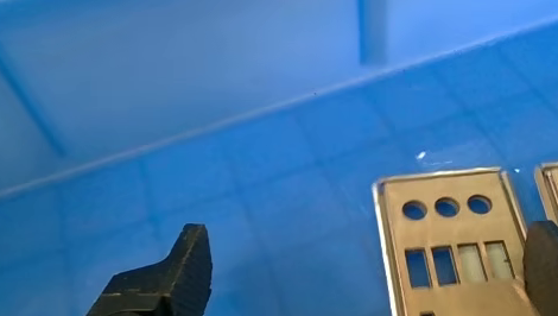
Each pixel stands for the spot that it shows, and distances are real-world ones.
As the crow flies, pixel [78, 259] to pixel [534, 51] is 20.6 centimetres.
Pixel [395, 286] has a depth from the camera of 15.8 centimetres.
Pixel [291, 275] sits 17.1 centimetres from the camera.
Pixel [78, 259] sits 18.7 centimetres from the camera.
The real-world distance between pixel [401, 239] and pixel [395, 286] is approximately 1.7 centimetres.
